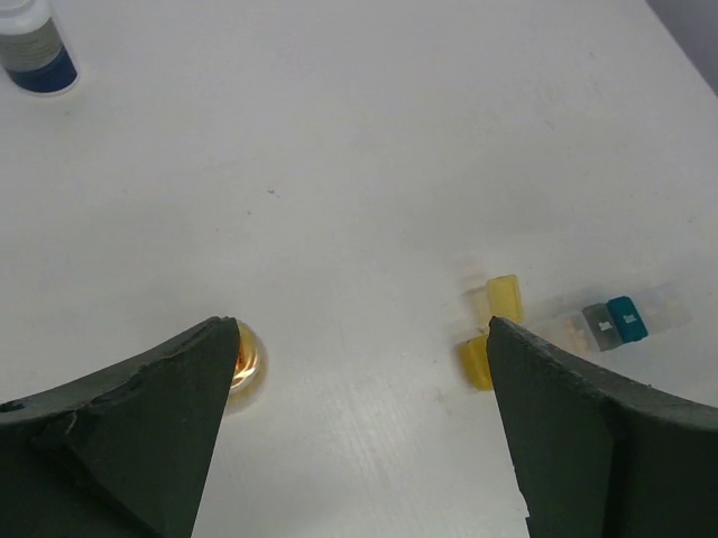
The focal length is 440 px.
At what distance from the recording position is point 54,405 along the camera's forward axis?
7.3 centimetres

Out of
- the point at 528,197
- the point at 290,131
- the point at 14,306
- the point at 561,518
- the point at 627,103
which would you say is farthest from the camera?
the point at 627,103

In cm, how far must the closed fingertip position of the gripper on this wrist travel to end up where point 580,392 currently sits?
7.8

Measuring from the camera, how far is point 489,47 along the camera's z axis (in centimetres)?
50.5

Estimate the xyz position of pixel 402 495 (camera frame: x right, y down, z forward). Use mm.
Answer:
(30, 158, 310)

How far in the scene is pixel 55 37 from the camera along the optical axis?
338 millimetres

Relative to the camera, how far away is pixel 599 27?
57.0 centimetres

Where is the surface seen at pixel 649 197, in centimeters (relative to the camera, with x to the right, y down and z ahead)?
(31.7, -8.3, 47.7)

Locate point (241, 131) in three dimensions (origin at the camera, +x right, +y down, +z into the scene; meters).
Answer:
(-0.104, -0.125, 0.387)

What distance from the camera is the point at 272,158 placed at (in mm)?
385

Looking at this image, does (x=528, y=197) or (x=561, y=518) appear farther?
(x=528, y=197)

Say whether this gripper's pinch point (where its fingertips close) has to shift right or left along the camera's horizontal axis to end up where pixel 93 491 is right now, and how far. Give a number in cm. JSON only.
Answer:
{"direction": "left", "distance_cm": 4.4}

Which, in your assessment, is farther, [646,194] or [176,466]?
[646,194]

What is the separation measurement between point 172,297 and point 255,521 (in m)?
0.17

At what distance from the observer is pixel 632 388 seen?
8.6 centimetres

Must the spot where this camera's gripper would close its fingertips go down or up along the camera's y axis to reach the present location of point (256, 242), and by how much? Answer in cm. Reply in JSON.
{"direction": "up", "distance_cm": 4.3}

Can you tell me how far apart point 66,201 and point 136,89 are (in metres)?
0.12

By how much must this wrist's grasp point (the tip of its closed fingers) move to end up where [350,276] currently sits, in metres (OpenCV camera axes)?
(-0.007, -0.016, 0.212)

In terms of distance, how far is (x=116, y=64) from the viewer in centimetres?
38.4

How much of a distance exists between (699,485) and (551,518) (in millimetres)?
50

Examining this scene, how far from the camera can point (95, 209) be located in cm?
33.3

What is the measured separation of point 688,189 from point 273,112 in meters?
0.47

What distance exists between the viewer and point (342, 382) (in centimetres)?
32.9

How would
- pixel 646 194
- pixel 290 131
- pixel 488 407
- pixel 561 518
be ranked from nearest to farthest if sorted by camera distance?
pixel 561 518
pixel 488 407
pixel 290 131
pixel 646 194

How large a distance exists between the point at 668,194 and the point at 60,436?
0.58 m

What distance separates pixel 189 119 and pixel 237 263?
0.14m
